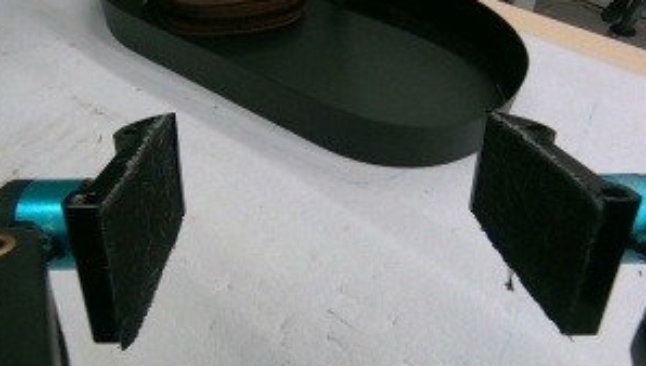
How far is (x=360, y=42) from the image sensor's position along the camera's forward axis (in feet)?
1.06

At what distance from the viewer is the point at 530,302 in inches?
8.15

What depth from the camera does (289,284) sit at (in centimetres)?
20.1

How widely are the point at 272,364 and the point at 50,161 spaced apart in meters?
0.15

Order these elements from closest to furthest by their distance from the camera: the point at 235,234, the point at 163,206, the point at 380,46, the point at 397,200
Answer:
the point at 163,206, the point at 235,234, the point at 397,200, the point at 380,46

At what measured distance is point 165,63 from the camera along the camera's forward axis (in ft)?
0.93

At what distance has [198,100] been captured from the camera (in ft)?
0.89

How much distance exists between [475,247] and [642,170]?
12.0 cm

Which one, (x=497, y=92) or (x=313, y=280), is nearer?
(x=313, y=280)

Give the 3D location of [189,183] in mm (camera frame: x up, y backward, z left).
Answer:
(0, -232, 67)

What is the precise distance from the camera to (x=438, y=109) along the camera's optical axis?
0.29 metres

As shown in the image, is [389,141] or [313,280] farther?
[389,141]

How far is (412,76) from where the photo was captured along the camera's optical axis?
0.30 meters

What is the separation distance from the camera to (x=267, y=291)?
0.20m

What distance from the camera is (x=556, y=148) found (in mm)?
94

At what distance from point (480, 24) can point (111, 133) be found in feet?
0.79

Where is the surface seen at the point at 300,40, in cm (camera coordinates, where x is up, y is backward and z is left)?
(9.8, -32.1, 1.6)

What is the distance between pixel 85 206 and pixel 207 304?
0.13 metres

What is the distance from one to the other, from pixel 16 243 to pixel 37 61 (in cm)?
26.9

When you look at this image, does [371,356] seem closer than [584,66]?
Yes

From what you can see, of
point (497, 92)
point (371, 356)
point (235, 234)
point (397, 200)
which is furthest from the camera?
point (497, 92)

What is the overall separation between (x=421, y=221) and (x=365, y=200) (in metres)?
0.03

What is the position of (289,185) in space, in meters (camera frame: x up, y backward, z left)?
(-0.001, -0.237, 0.017)
